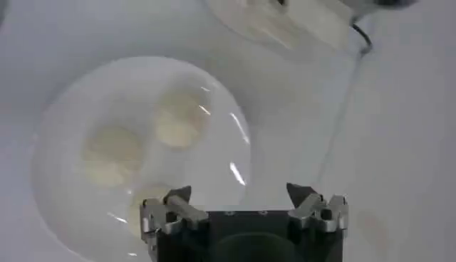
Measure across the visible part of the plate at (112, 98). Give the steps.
True size ~ 30.1 cm
Edge pixels: (40, 212), (233, 99)
Apparent size = sqrt((233 - 40)**2 + (212 - 99)**2) = 224 px
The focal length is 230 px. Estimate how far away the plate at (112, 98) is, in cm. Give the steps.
Distance from the camera = focal length * true size / apparent size = 230 * 30.1 / 224 = 30.9 cm
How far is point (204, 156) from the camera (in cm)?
39.2
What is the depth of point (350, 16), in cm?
23.7
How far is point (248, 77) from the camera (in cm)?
41.7
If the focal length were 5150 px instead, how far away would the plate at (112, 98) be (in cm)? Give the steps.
Distance from the camera = focal length * true size / apparent size = 5150 * 30.1 / 224 = 692.0 cm
